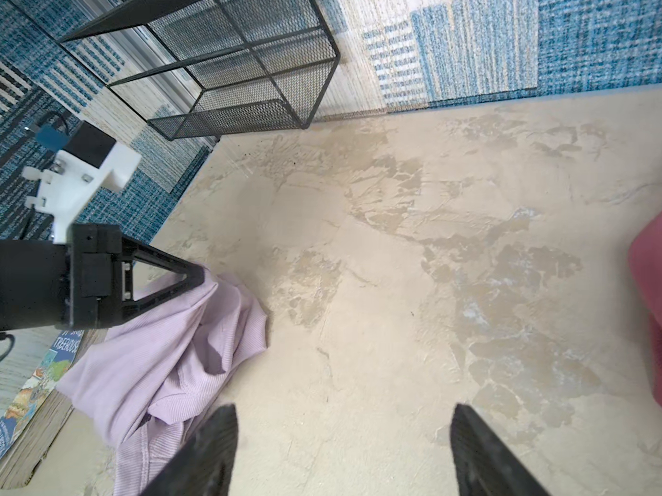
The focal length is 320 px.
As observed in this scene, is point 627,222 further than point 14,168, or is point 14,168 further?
point 14,168

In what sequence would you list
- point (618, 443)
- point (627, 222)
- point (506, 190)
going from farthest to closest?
point (506, 190) > point (627, 222) > point (618, 443)

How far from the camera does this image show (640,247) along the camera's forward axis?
0.682 feet

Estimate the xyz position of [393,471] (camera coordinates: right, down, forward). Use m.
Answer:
(0.047, 0.156, 0.242)

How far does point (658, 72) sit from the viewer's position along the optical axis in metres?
0.30

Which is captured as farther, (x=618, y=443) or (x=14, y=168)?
(x=14, y=168)

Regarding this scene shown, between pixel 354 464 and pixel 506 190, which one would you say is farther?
pixel 506 190

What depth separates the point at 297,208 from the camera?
17.80 inches

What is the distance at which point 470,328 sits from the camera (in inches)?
10.41

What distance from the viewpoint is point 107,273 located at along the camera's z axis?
226 millimetres

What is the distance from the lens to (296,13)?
41.0 cm

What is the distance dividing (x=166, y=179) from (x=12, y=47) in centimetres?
27.7

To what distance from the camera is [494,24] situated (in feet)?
1.10

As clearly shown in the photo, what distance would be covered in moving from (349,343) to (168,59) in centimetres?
56.9

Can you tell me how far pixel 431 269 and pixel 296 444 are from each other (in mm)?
192

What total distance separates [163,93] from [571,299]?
74.8 centimetres

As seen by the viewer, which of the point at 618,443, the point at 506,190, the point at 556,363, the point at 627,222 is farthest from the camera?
the point at 506,190

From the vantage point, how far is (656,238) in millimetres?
196

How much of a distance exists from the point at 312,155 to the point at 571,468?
1.443 ft

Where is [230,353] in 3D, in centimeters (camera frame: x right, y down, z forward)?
(-10.3, 10.2, 34.0)

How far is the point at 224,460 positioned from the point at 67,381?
0.34 meters

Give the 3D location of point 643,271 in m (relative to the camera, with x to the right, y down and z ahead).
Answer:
(0.193, 0.014, 0.192)

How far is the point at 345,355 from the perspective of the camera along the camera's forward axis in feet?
1.01
